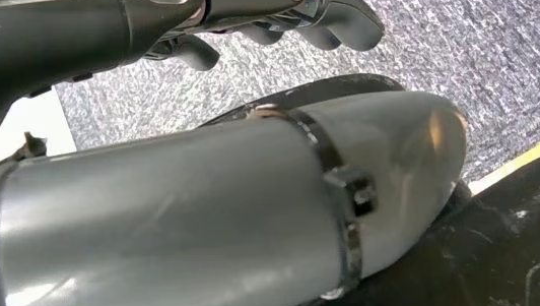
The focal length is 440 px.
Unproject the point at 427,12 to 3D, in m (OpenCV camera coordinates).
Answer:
(0.225, -0.200, 0.624)

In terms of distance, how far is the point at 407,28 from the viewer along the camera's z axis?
2.117 feet

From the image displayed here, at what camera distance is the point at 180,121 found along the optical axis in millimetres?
991

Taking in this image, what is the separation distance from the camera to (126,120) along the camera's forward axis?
3.713 feet

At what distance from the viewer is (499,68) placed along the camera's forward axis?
22.40 inches

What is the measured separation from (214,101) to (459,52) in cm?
49.2

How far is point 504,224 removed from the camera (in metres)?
0.079

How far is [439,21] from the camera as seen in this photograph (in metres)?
0.615

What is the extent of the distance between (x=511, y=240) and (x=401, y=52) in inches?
24.37

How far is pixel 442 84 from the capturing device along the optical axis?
616mm

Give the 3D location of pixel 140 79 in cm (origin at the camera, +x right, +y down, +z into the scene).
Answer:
(-32.1, -18.1, 108.1)

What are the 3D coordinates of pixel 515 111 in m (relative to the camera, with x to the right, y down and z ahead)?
(0.314, -0.053, 0.561)

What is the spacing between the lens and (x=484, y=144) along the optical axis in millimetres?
586

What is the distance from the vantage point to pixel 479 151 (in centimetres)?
59.1

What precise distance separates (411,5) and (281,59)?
0.815 feet
